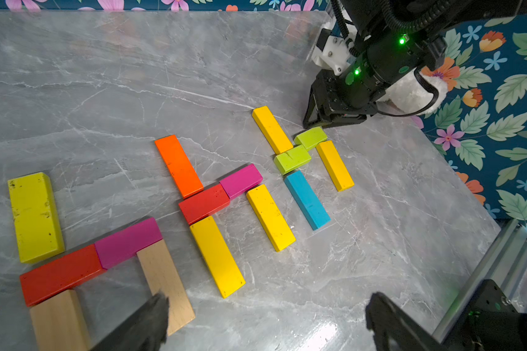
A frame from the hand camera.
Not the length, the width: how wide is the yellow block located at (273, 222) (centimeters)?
3.2 cm.
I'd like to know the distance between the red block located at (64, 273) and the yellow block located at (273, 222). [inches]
8.9 in.
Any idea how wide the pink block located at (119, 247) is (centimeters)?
3.1 cm.
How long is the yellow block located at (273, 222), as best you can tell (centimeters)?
9.0 cm.
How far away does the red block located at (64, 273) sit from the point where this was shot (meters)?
0.203 m.
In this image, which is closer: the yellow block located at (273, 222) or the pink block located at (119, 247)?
The pink block.
